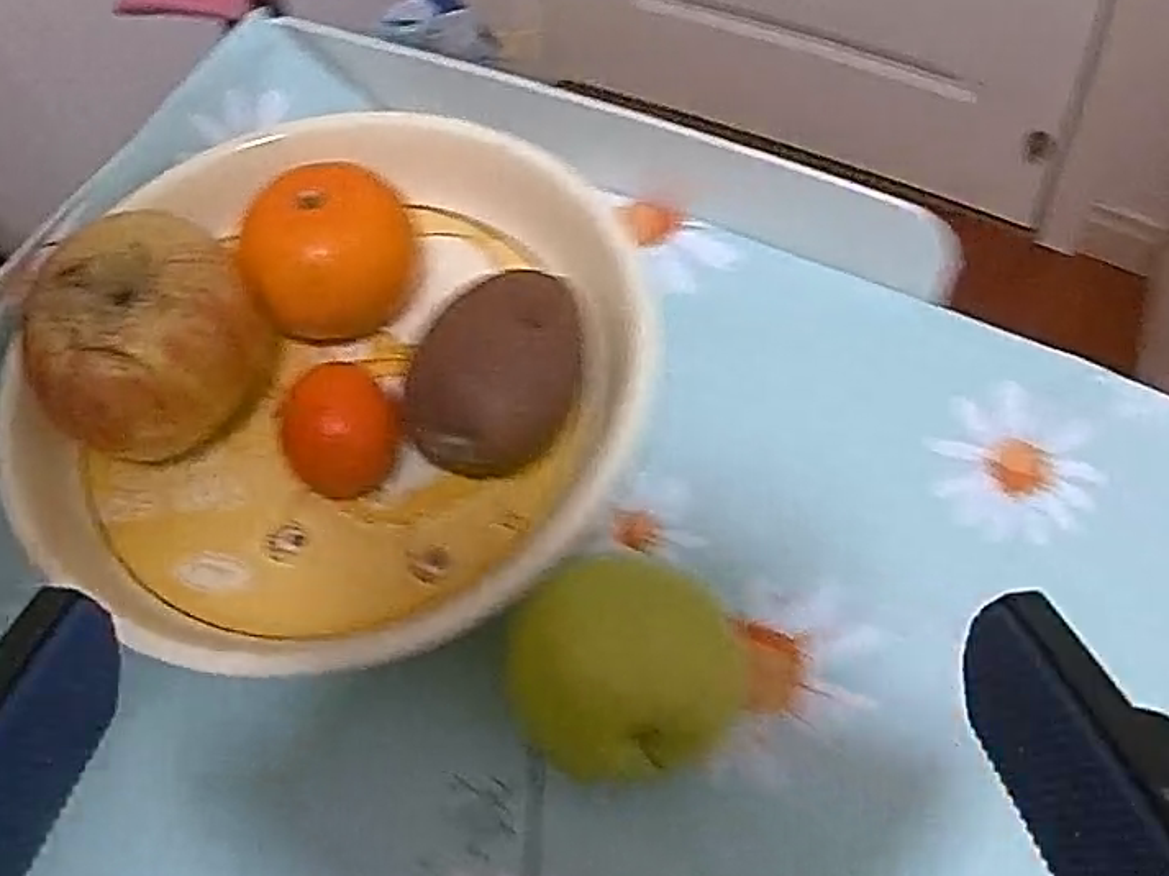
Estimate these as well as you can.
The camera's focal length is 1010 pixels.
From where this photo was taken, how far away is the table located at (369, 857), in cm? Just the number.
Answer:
22.1
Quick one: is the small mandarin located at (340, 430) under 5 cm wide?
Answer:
yes
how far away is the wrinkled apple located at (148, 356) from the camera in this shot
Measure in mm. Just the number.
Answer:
250
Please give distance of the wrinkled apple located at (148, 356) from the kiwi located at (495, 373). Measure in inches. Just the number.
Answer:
3.6
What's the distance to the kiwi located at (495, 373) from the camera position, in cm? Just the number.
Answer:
26.2
